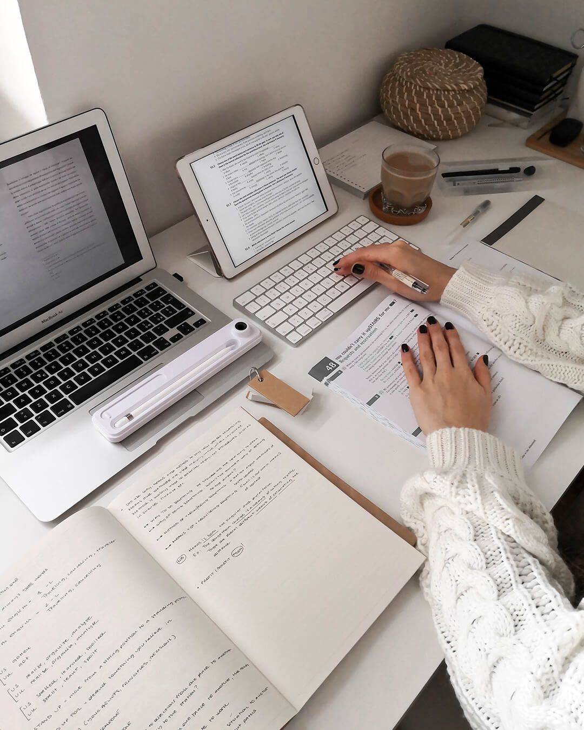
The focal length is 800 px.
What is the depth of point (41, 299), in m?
1.015
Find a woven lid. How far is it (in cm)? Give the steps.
Pixel: (439, 69)
Edge pixels: (393, 64), (482, 74)
Apparent size = sqrt((482 - 393)^2 + (74 - 64)^2) = 90 px
True size ≈ 15.5 cm
Distance from the camera = focal length * true size / apparent size = 800 * 15.5 / 90 = 137.8 cm
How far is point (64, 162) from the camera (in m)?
0.980
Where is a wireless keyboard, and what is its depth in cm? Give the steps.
Pixel: (312, 284)
Edge pixels: (262, 323), (387, 229)
Apparent size = sqrt((387 - 262)^2 + (323 - 229)^2) = 156 px
True size ≈ 22.4 cm
Distance from the camera = focal length * true size / apparent size = 800 * 22.4 / 156 = 114.9 cm
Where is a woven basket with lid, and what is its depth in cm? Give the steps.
Pixel: (434, 93)
Edge pixels: (380, 92), (486, 95)
Apparent size = sqrt((486 - 380)^2 + (95 - 92)^2) = 106 px
True size ≈ 18.4 cm
Distance from the camera = focal length * true size / apparent size = 800 * 18.4 / 106 = 138.9 cm
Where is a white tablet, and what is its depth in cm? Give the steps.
Pixel: (258, 190)
Edge pixels: (210, 245), (310, 128)
Apparent size = sqrt((310 - 210)^2 + (245 - 128)^2) = 154 px
True size ≈ 22.4 cm
Distance from the camera = focal length * true size / apparent size = 800 * 22.4 / 154 = 116.4 cm
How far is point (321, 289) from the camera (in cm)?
113.7
